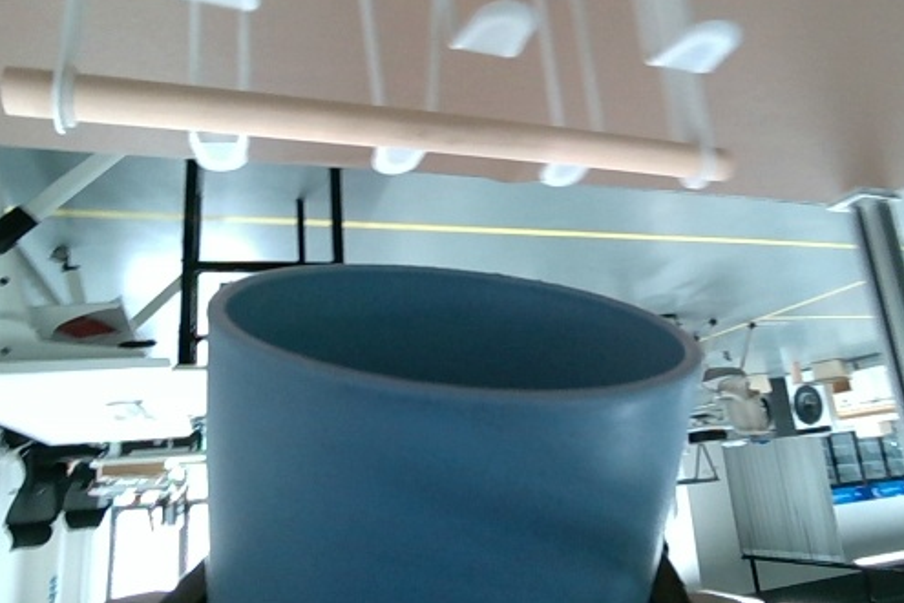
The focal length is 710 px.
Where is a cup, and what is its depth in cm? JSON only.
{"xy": [435, 494], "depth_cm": 7.9}
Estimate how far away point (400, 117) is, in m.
0.232
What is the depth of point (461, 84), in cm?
51.2
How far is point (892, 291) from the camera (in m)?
0.812
